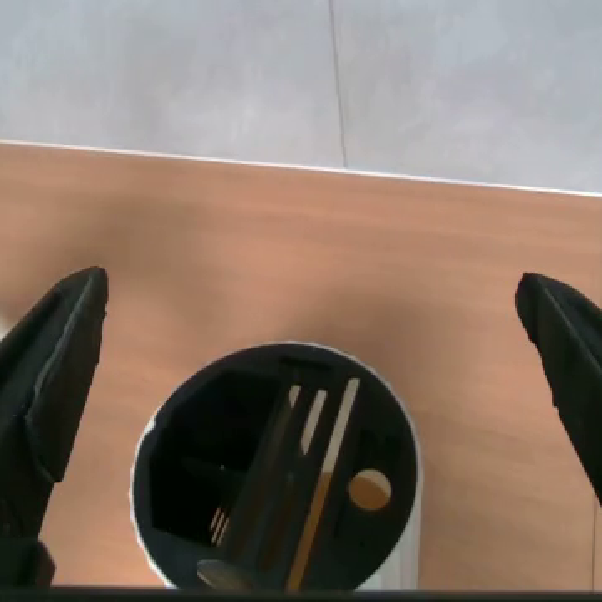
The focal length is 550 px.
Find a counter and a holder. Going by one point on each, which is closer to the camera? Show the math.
Counter: at (462, 251), depth ~ 63.8 cm
Holder: at (144, 490), depth ~ 27.7 cm
Compare the depths: 27.7 < 63.8
Closer to the camera: holder
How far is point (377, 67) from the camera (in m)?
0.603
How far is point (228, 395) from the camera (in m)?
0.313
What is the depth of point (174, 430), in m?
0.299
